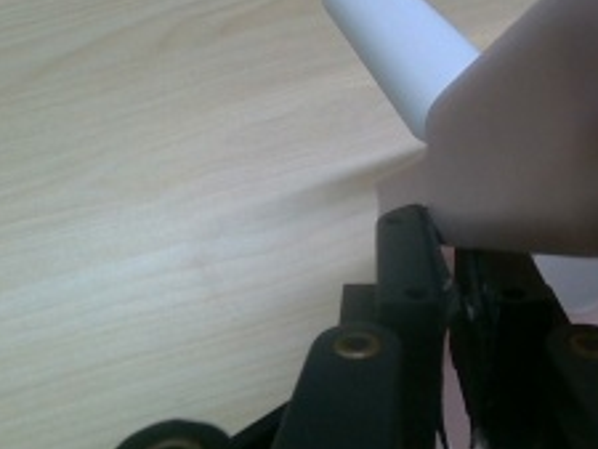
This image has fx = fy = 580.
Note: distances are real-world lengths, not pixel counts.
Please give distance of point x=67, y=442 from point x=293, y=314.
12.5 cm
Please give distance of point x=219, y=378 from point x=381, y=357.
24.7 cm
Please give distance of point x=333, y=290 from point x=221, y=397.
7.8 cm
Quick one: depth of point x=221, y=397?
30.3 cm
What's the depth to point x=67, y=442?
30.2 cm
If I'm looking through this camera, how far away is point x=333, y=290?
30.9 cm
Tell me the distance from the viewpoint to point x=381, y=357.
7.1 cm
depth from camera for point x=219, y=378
30.4 cm
